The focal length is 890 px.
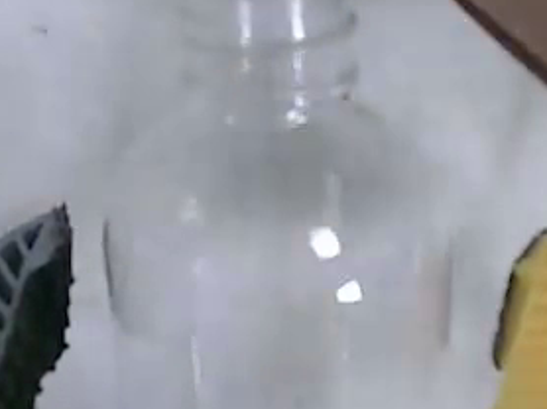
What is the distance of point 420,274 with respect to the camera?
0.135 meters

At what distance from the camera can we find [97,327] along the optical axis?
0.141 m

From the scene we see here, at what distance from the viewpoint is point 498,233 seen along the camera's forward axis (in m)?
0.142

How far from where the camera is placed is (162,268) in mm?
124

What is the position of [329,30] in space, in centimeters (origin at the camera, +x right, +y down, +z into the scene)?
(0.8, -2.4, 12.4)

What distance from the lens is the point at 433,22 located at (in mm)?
126

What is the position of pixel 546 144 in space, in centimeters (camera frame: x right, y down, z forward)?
(3.9, -0.9, 13.6)

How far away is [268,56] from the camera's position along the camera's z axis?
12.4cm

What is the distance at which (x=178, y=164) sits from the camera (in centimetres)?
12.7

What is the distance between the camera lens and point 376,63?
0.128 metres

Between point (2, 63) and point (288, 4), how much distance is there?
4.1 cm

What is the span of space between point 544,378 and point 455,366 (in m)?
0.049

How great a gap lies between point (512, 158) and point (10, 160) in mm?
74

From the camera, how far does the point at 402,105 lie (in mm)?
131

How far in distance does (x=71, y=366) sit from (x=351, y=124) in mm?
60

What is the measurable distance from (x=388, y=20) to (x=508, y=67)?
1.8 centimetres

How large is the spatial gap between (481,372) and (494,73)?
5.0cm

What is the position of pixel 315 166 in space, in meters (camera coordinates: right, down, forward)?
(0.006, -0.005, 0.127)
